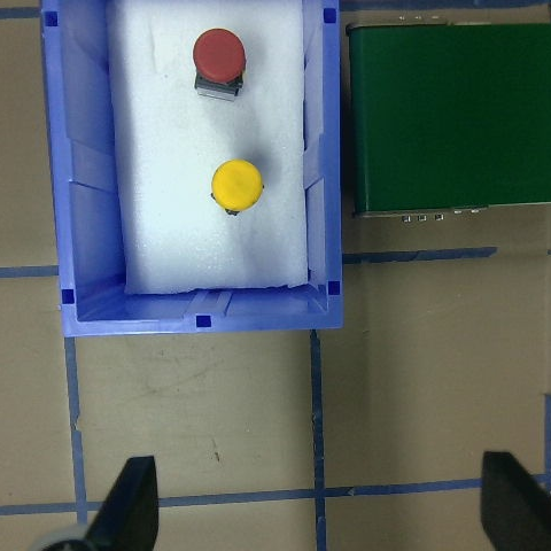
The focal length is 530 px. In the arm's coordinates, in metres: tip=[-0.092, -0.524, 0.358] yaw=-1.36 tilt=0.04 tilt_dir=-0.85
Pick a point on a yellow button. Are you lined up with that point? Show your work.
Yellow button: at (237, 180)
Where the gripper would land: (280, 332)
Offset right in the picture ≈ -0.030 m
Offset up in the picture ≈ 0.111 m
Picture right, in the arm's axes = (cos(yaw), sin(yaw)) = (cos(-1.36), sin(-1.36)) = (0.209, -0.978)
Picture up, in the arm's axes = (-sin(yaw), cos(yaw)) = (0.978, 0.209)
Move = offset right × picture right + offset up × picture up = -0.030 × (0.209, -0.978) + 0.111 × (0.978, 0.209) = (0.102, 0.053) m
Goal = tip + move = (-0.092, -0.524) + (0.102, 0.053) = (0.010, -0.471) m
Distance to move = √(0.102² + 0.053²) = 0.115 m
Lined up (within 0.02 m)? 0.115 ≥ 0.02, so no
